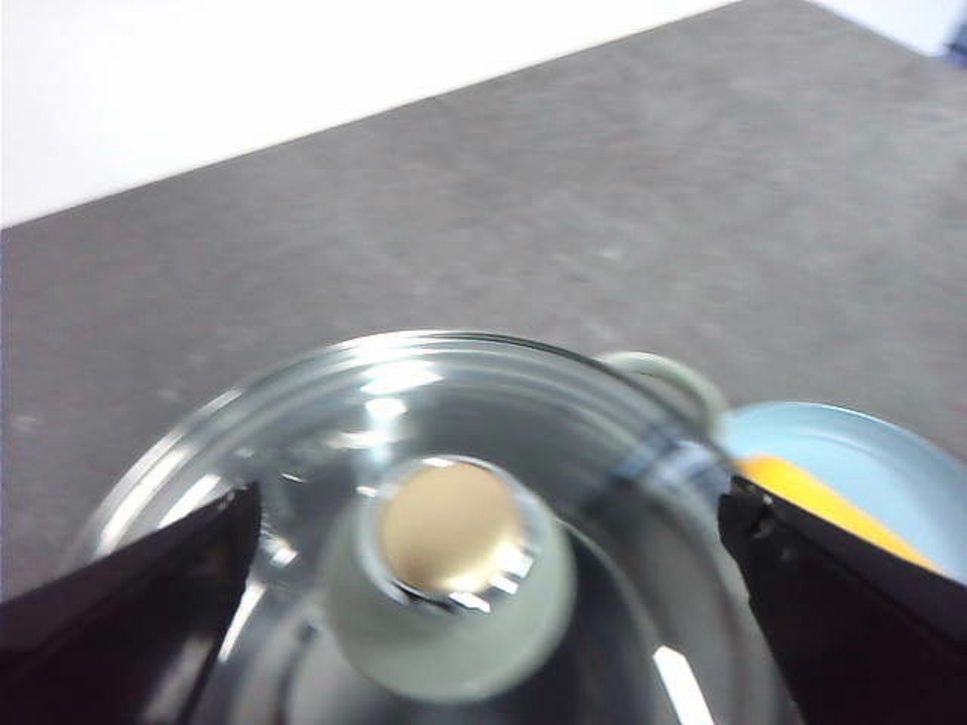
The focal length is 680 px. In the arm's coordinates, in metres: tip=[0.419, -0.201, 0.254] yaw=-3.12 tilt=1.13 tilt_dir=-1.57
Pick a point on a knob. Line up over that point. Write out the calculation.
Knob: pixel (451, 527)
Spot straight below the gripper: (488, 633)
Error right in the image ≈ -0.010 m
Error up in the image ≈ 0.019 m
Image right, in the arm's axes = (cos(yaw), sin(yaw)) = (cos(-3.12), sin(-3.12)) = (-1.000, -0.022)
Image up, in the arm's axes = (-sin(yaw), cos(yaw)) = (0.022, -1.000)
Move = error right × image right + error up × image up = -0.010 × (-1.000, -0.022) + 0.019 × (0.022, -1.000) = (0.010, -0.019) m
New position = tip + move = (0.419, -0.201) + (0.010, -0.019) = (0.429, -0.220) m
Length of the move = √(0.010² + (-0.019)²) = 0.021 m
Lined up before the move (within 0.02 m)? 0.021 ≥ 0.02, so no
